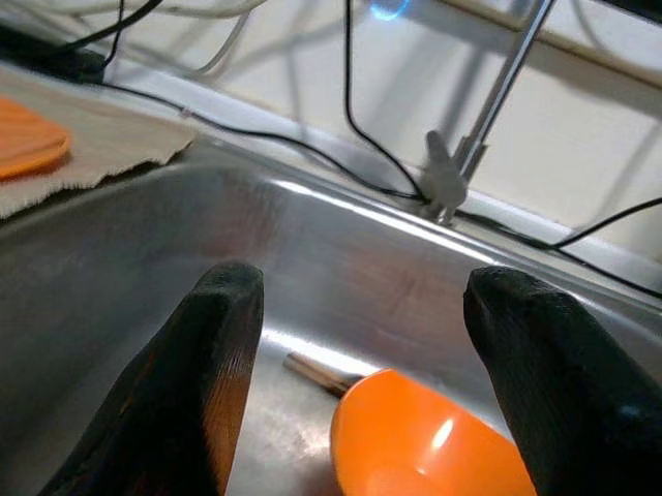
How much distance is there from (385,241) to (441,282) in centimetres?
7.1

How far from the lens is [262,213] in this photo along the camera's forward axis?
38.5 centimetres

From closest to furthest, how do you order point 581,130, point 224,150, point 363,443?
point 363,443 → point 224,150 → point 581,130

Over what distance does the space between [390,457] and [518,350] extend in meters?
0.313

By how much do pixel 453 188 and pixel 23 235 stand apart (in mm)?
329

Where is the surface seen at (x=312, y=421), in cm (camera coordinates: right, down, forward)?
(-1.6, 16.3, 37.6)

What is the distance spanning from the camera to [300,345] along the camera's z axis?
0.429 m

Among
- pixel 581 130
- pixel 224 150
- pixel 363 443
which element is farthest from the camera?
pixel 581 130

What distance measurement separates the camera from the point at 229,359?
7.3cm

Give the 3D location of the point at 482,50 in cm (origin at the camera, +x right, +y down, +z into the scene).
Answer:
(16.1, -20.3, 43.4)

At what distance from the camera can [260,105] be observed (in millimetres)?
476

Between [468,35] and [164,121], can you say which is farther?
[468,35]

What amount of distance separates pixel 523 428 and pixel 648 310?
0.442 metres

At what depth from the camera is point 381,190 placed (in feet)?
1.529

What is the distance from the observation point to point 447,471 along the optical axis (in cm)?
35.6

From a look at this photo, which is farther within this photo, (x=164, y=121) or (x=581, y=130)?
(x=581, y=130)

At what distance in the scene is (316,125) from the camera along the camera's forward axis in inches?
18.86

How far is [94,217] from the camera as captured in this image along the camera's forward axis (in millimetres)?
230

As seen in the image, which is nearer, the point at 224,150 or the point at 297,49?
the point at 224,150

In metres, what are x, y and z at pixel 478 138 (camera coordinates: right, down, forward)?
(0.146, -0.102, 0.406)

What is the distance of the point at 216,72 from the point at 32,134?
272 mm

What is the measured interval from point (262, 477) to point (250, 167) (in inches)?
10.17

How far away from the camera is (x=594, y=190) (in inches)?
18.67
